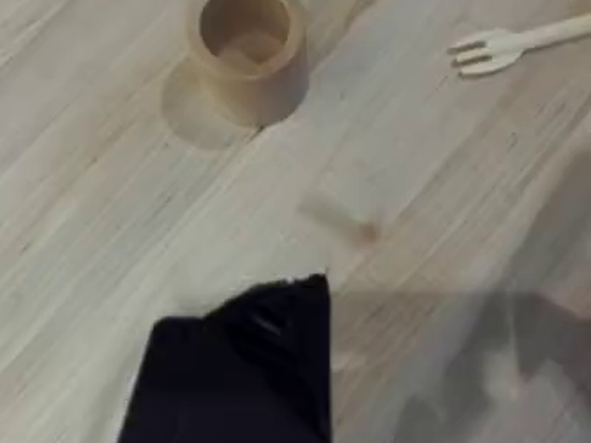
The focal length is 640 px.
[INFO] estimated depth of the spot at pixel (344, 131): 0.361m
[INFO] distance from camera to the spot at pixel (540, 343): 0.328m
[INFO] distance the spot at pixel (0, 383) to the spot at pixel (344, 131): 0.224m
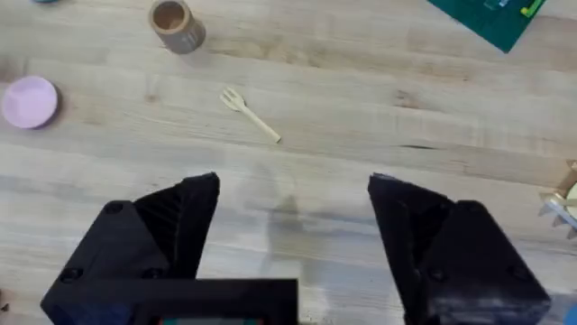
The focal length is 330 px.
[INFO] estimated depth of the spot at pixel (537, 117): 0.499m
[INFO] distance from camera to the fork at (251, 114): 0.491m
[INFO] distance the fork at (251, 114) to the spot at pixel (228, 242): 0.188m
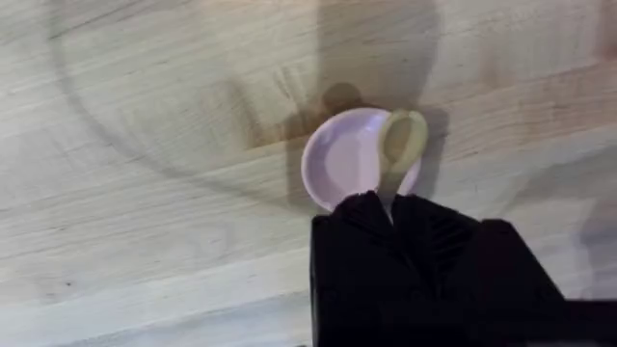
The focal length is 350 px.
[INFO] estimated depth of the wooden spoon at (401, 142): 0.197m
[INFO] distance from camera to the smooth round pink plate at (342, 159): 0.237m
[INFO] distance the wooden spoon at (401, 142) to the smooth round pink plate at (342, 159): 0.049m
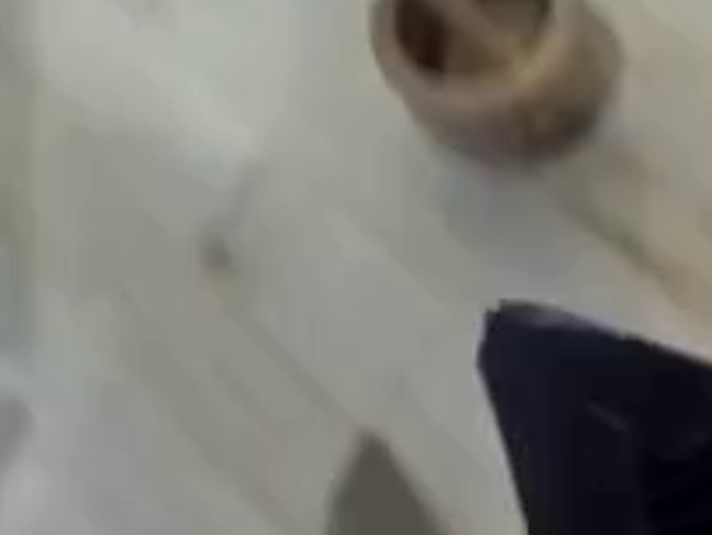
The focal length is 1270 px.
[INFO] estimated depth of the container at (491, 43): 0.393m
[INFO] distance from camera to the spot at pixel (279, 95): 0.435m
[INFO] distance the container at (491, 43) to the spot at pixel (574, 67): 0.032m
